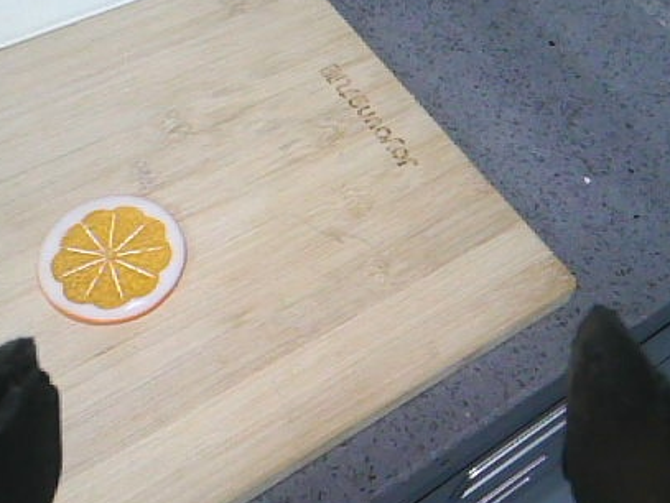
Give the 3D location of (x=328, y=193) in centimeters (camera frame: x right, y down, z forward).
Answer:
(-0.3, -2.5, 34.8)

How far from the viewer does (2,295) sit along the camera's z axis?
31.5 cm

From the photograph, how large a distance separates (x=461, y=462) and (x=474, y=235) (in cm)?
9.6

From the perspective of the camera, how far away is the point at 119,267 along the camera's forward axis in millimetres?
321

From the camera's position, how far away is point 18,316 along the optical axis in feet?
1.02

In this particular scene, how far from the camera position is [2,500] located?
87 mm

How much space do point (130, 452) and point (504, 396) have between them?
0.14 metres

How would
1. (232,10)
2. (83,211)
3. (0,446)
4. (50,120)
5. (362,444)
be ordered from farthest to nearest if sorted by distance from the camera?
(232,10) > (50,120) > (83,211) > (362,444) > (0,446)

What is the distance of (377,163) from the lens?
35.6cm

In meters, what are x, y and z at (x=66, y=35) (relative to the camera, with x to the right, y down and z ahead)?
(-0.130, -0.105, 0.388)

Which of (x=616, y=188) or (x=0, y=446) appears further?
(x=616, y=188)

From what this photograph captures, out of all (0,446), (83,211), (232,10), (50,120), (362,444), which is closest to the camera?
(0,446)

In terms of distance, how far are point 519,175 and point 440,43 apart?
89 mm

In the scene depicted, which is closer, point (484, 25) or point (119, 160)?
point (119, 160)

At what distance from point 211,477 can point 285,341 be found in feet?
0.19

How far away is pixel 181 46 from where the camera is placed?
0.39m

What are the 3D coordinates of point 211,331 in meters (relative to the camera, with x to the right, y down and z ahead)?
(-0.048, 0.031, 0.313)

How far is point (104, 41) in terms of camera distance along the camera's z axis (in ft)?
1.27

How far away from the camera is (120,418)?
0.29 m

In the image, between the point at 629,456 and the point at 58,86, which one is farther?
the point at 58,86

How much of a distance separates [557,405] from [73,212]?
0.730 feet

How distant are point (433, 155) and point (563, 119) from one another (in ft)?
0.25

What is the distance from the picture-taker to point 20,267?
0.32 meters
